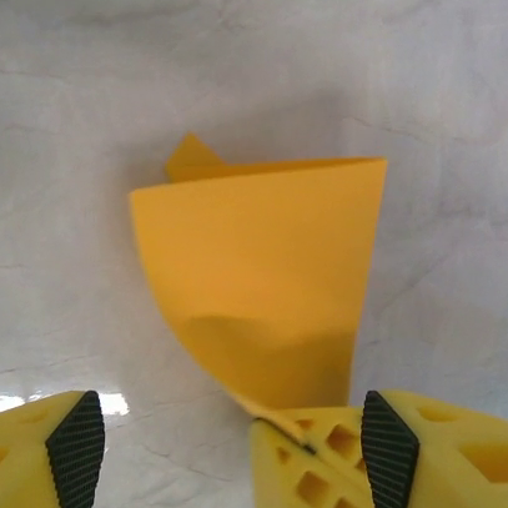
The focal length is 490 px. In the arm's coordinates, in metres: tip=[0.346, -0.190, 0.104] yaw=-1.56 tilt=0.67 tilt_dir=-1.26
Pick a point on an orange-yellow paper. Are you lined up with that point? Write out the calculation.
Orange-yellow paper: at (255, 250)
Spot straight below the gripper: (71, 283)
Gap right in the image ≈ 0.058 m
Gap up in the image ≈ 0.005 m
Image right, in the arm's axes = (cos(yaw), sin(yaw)) = (cos(-1.56), sin(-1.56)) = (0.011, -1.000)
Image up, in the arm's axes = (-sin(yaw), cos(yaw)) = (1.000, 0.011)
Move = gap right × image right + gap up × image up = 0.058 × (0.011, -1.000) + 0.005 × (1.000, 0.011) = (0.006, -0.058) m
New position = tip + move = (0.346, -0.190) + (0.006, -0.058) = (0.352, -0.248) m
Distance to move = √(0.006² + (-0.058)²) = 0.058 m
Lined up (within 0.02 m)? 0.058 ≥ 0.02, so no
